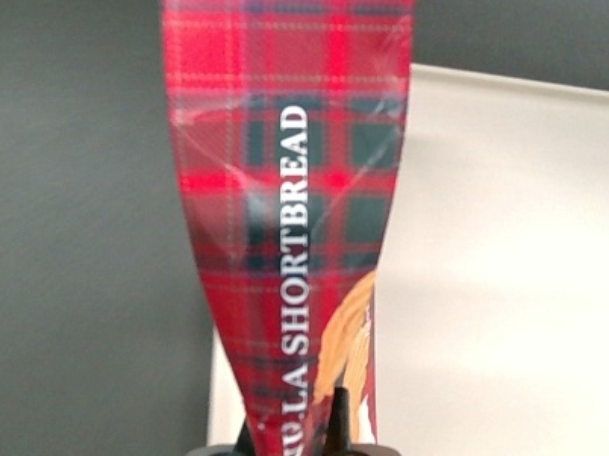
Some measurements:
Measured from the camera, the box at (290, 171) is 92 millimetres away.
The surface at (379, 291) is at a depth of 310 millimetres.
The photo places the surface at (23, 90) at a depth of 275 millimetres.
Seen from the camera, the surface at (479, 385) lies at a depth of 326 millimetres.
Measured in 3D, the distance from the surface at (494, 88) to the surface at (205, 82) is 267 millimetres.
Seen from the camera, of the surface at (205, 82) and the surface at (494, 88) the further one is the surface at (494, 88).
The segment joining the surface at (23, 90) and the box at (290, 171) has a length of 228 millimetres.
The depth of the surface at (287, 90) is 90 millimetres.
